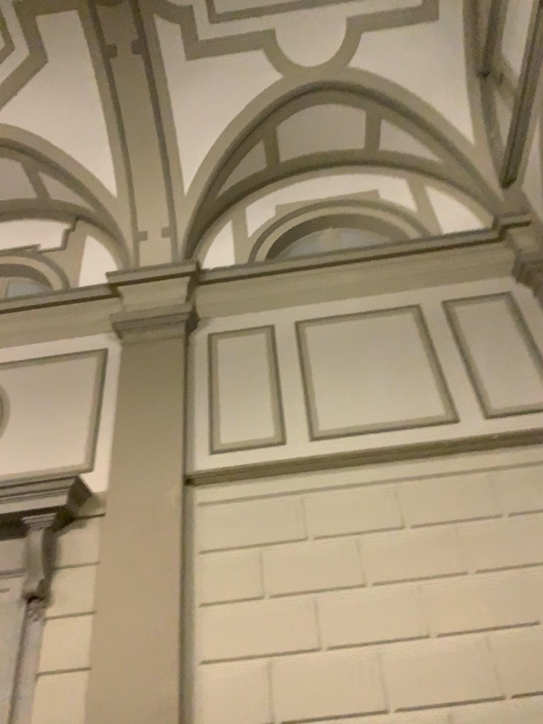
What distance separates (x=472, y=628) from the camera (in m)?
3.59

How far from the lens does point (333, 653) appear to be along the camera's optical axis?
3.61 m

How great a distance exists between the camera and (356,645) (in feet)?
11.9

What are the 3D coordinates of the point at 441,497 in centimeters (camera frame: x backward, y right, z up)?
(-413, 117, -98)

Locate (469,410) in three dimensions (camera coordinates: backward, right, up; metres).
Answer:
(-4.52, 1.49, -0.41)

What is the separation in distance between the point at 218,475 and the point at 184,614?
3.21 feet

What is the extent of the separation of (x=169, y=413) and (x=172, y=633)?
164cm

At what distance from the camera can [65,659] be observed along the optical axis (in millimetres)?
3799

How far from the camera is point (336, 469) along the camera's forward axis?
14.3ft

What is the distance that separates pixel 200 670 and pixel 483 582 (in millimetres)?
1810

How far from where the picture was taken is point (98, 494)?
4340mm

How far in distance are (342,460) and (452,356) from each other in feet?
4.25

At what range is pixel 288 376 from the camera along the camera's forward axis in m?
4.98

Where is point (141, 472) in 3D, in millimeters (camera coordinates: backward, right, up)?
(-4414, -939, -856)

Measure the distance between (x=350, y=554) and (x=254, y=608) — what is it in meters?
0.71

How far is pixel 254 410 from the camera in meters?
4.79

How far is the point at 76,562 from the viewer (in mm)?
4172

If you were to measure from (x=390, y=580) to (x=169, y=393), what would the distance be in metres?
2.19
